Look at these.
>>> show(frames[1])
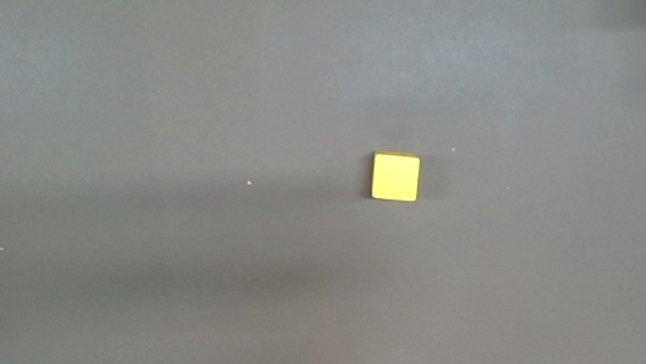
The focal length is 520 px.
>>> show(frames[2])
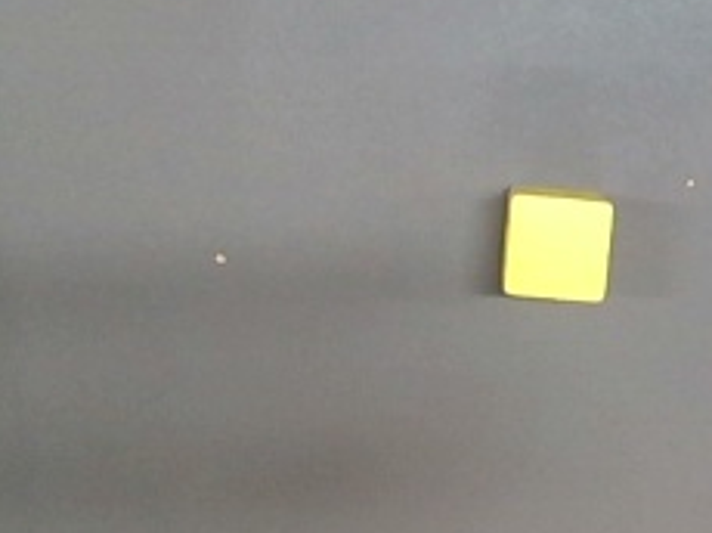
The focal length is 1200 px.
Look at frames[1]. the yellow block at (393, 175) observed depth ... 58 cm.
